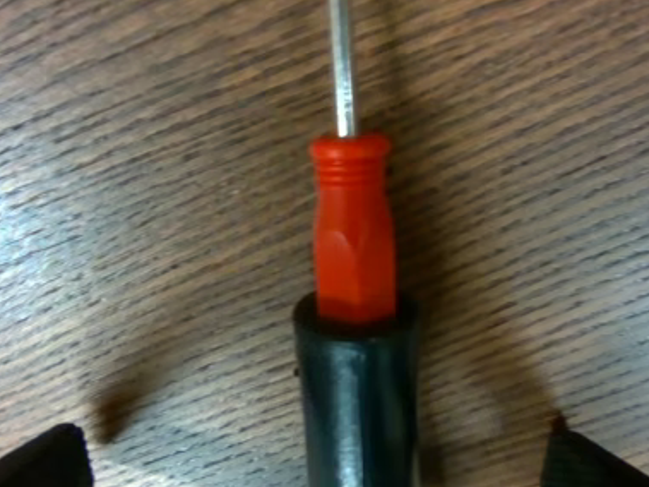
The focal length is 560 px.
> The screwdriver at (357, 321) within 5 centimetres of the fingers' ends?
yes
